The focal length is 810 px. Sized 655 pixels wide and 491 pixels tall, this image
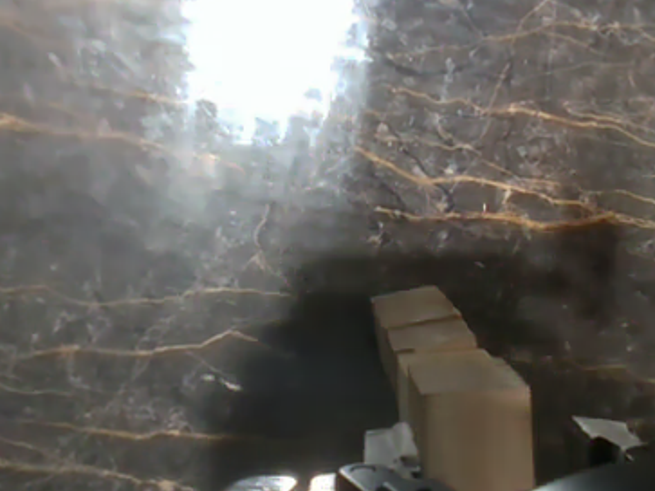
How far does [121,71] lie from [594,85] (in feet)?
0.65

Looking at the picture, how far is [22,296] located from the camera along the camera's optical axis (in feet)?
1.15

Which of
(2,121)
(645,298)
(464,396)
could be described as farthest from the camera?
(645,298)

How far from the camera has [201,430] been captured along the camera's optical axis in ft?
1.20

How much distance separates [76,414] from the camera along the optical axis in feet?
1.18

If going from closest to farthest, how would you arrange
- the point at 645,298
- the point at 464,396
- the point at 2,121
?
the point at 464,396 → the point at 2,121 → the point at 645,298

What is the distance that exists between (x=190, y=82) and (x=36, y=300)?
114 millimetres

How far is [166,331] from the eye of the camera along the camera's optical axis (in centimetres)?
35.7

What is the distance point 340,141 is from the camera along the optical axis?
348mm

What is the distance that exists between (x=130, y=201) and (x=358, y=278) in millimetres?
103

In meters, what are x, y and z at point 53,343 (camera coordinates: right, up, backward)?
(-0.118, -0.042, -0.355)

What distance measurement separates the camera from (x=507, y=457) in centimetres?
20.4

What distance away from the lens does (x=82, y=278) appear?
0.35 metres

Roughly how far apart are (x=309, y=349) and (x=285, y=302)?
0.02 m

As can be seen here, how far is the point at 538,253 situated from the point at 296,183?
11.1 cm

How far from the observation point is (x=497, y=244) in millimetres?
358

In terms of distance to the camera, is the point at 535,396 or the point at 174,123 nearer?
the point at 174,123

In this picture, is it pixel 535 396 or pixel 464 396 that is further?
pixel 535 396

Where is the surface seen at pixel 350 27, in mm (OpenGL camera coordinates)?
(10, 90, -341)

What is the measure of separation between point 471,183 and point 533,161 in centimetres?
2.8

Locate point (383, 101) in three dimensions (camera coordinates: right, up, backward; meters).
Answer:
(0.024, 0.061, -0.347)

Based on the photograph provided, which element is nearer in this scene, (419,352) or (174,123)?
(419,352)

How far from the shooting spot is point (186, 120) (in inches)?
13.55
